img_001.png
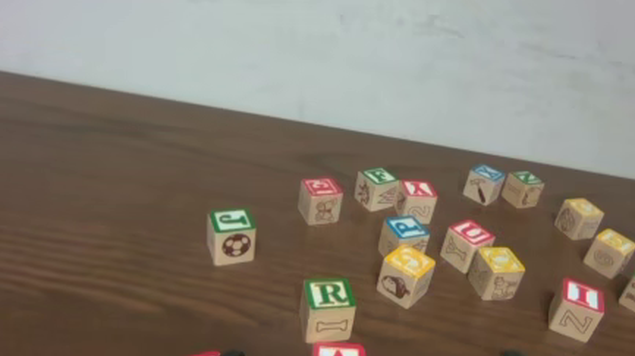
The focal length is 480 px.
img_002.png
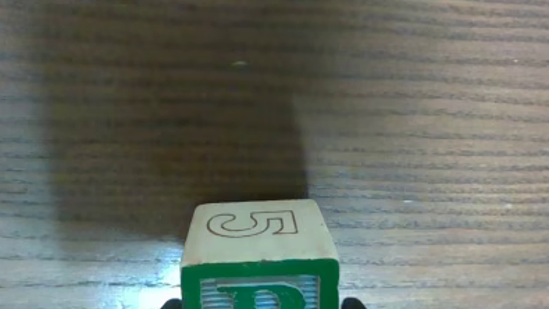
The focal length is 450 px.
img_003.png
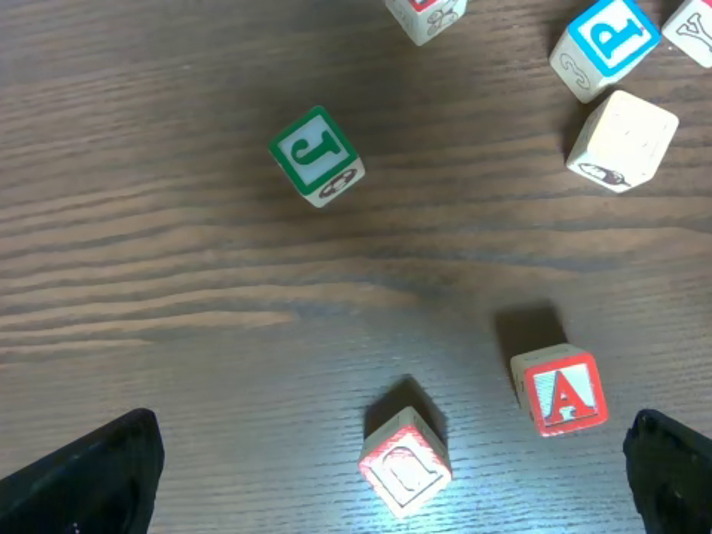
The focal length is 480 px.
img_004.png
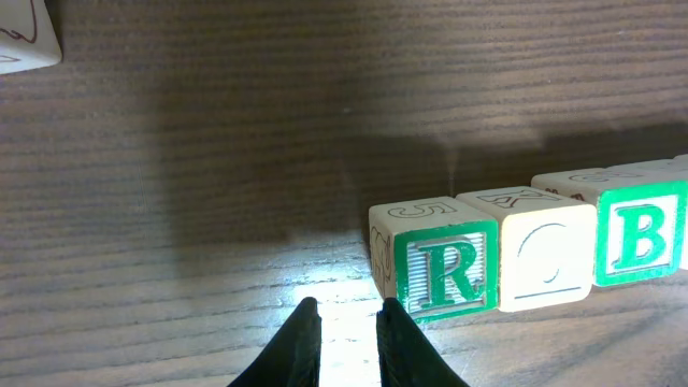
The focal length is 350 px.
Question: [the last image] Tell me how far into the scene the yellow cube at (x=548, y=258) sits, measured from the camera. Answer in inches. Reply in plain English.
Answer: Looking through the camera, the yellow cube at (x=548, y=258) is about 3.9 in away.

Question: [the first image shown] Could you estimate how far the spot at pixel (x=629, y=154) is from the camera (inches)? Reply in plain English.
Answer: The camera depth at the spot at pixel (x=629, y=154) is 23.4 in.

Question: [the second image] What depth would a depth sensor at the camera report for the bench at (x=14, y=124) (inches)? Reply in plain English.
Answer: By my estimate, the bench at (x=14, y=124) is 3.9 in from the camera.

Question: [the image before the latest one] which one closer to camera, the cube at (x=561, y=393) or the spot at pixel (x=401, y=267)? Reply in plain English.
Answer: Comparing the cube at (x=561, y=393) with the spot at pixel (x=401, y=267), the nearer to the camera is the cube at (x=561, y=393).

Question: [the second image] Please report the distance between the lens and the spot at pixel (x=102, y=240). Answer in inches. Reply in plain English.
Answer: The spot at pixel (x=102, y=240) appears at a camera distance of 4.3 in.

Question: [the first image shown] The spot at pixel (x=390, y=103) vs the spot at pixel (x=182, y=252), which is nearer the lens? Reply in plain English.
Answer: Looking at the spot at pixel (x=390, y=103) and the spot at pixel (x=182, y=252), the camera sits closer to the spot at pixel (x=182, y=252).

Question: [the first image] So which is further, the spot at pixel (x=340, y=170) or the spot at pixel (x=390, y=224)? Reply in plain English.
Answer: Between the spot at pixel (x=390, y=224) and the spot at pixel (x=340, y=170), the one that lies farther from the camera is the spot at pixel (x=340, y=170).

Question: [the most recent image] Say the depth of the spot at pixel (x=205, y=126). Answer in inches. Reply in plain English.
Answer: The distance between the lens and the spot at pixel (x=205, y=126) is 4.2 in.

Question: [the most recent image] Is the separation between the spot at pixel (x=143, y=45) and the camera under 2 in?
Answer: no

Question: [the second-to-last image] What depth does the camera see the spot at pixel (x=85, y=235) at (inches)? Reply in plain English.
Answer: By my estimate, the spot at pixel (x=85, y=235) is 9.9 in from the camera.

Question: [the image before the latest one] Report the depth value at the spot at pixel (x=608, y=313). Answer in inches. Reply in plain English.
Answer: Seen from the camera, the spot at pixel (x=608, y=313) lies at a depth of 8.7 in.

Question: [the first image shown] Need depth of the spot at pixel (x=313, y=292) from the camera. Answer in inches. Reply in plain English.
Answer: Measured from the camera, the spot at pixel (x=313, y=292) is 12.0 in away.

